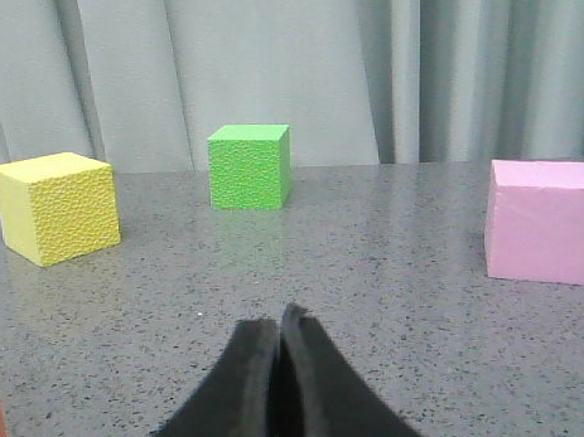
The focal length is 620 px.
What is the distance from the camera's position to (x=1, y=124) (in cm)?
62.8

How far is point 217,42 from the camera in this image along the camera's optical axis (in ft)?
2.030

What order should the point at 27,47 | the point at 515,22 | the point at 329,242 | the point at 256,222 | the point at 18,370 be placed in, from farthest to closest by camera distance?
the point at 515,22 → the point at 27,47 → the point at 256,222 → the point at 329,242 → the point at 18,370

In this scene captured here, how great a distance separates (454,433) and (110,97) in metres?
0.483

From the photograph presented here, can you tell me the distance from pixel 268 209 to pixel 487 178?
218 millimetres

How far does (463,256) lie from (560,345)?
0.374 feet

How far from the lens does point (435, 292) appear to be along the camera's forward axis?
0.364 m

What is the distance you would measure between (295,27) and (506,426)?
456 millimetres

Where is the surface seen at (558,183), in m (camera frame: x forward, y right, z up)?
(0.363, 0.153, 0.020)

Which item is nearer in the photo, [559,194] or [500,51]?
[559,194]

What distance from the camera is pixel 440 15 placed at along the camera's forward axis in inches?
24.84

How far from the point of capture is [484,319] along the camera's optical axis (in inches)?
13.16

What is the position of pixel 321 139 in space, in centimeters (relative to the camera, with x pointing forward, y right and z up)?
(64.3, 3.0, 8.3)

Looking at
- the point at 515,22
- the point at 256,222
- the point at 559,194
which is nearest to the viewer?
the point at 559,194

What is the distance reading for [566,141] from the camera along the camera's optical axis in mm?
662

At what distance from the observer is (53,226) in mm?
410

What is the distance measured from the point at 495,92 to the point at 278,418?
62.0 cm

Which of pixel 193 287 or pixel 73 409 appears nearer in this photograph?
pixel 73 409

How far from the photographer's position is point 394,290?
369 millimetres

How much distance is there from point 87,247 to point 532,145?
0.474 metres

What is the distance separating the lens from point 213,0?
23.80 inches

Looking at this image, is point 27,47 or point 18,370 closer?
point 18,370

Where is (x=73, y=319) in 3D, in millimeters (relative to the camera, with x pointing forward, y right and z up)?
(344, -122, -56)
